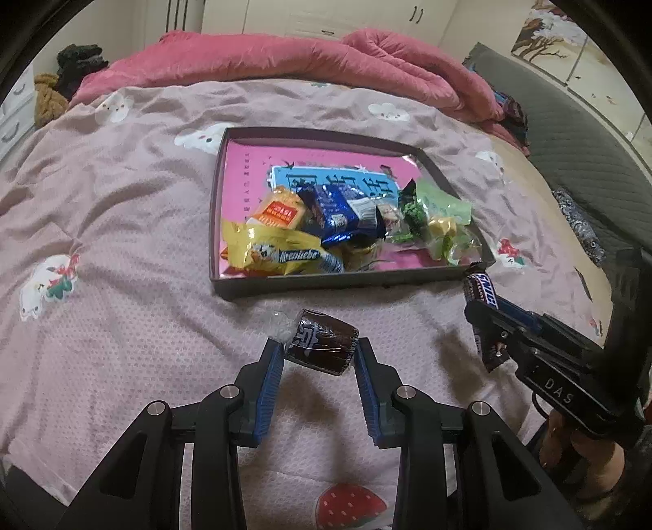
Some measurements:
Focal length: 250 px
Moving straight from the camera at a steady speed, which of the small dark-brown wrapped candy located at x=321, y=347 or the blue packet located at x=338, y=212 would be reached later?
A: the blue packet B: the small dark-brown wrapped candy
-> A
Which of the yellow packet located at x=277, y=253 or the small dark-brown wrapped candy located at x=321, y=347 would a wiper moving downward from the image's top border reach sooner?
A: the small dark-brown wrapped candy B: the yellow packet
-> B
Would a student be correct in claiming the camera is closer to the yellow packet located at x=277, y=253 than to the small dark-brown wrapped candy located at x=321, y=347?
A: no B: yes
-> A
